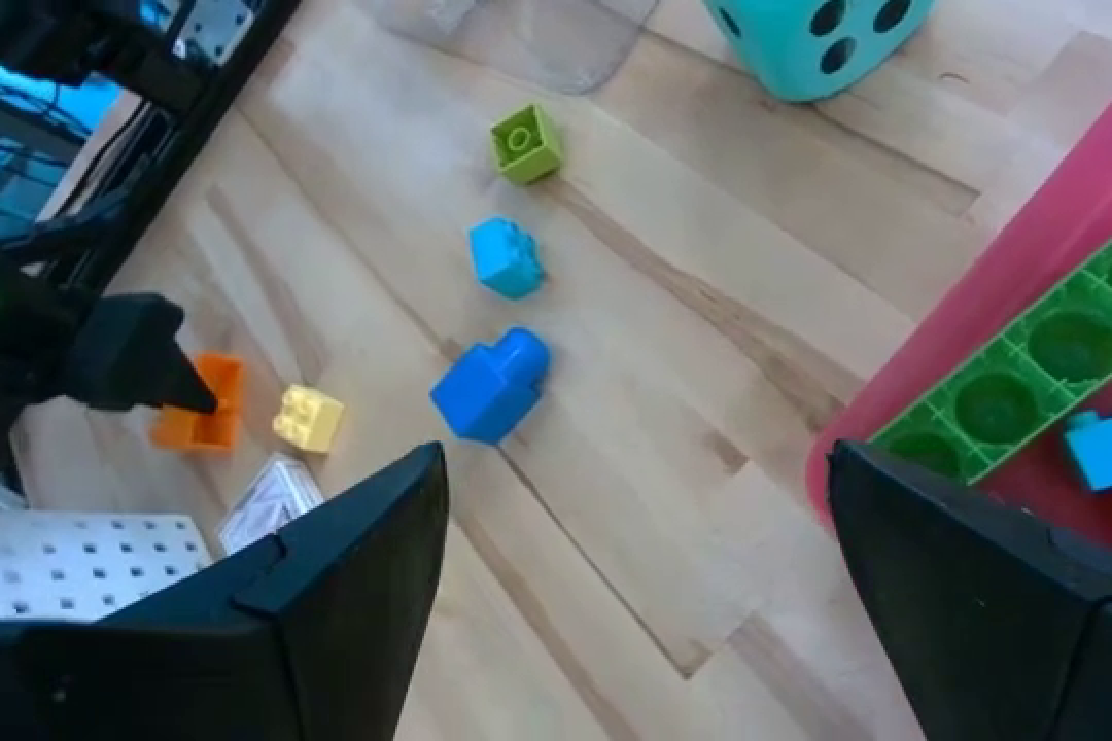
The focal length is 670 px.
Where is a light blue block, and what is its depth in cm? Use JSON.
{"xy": [505, 256], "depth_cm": 33.9}
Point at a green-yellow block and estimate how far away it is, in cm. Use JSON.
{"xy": [522, 143], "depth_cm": 37.4}
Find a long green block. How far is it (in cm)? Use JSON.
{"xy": [1057, 340], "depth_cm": 22.3}
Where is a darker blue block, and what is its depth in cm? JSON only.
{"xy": [491, 390], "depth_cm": 32.4}
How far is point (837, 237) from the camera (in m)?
0.29
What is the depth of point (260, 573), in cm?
6.5
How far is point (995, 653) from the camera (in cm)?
7.0
